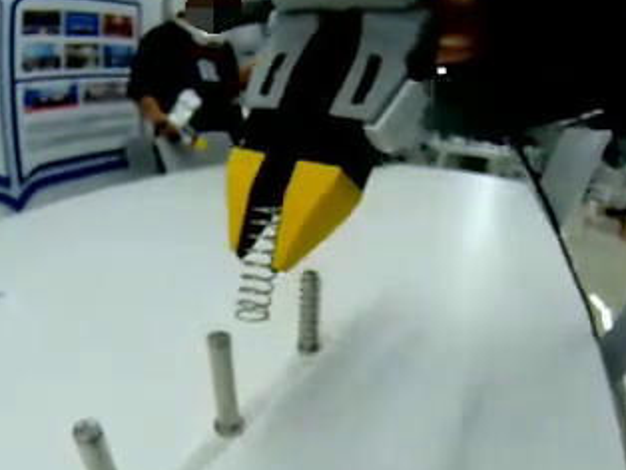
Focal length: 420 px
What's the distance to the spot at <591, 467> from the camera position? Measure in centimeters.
17.2 centimeters
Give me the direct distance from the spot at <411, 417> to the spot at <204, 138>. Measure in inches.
59.8 inches
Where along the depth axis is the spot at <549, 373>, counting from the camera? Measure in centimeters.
26.5 centimeters
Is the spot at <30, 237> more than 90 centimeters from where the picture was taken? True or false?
false
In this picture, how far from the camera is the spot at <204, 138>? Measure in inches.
62.3 inches
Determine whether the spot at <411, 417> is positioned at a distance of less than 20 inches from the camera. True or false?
true
